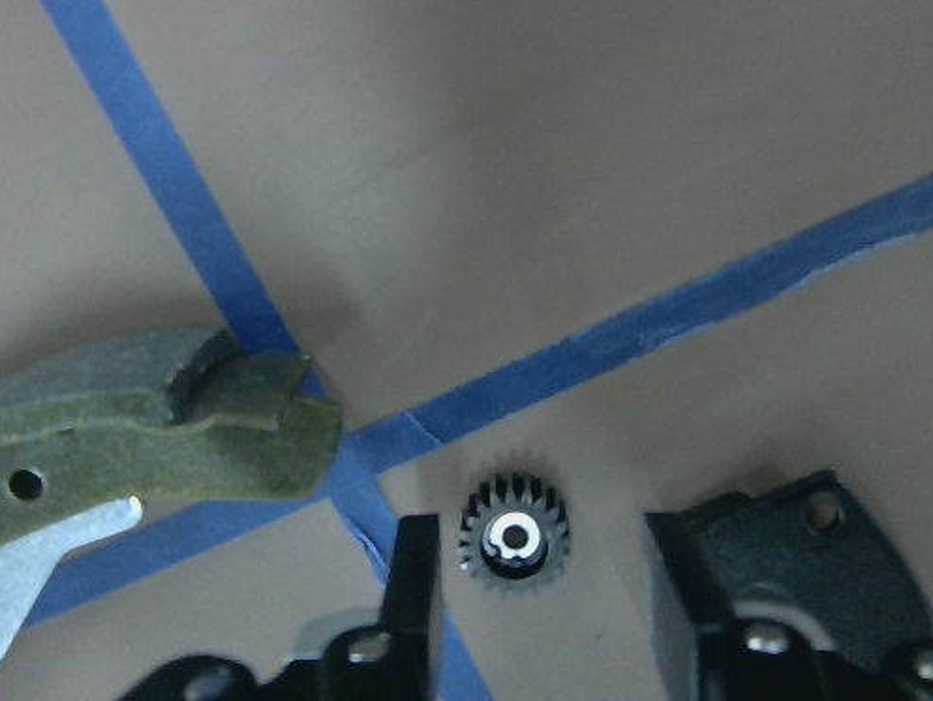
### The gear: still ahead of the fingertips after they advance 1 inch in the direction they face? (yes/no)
No.

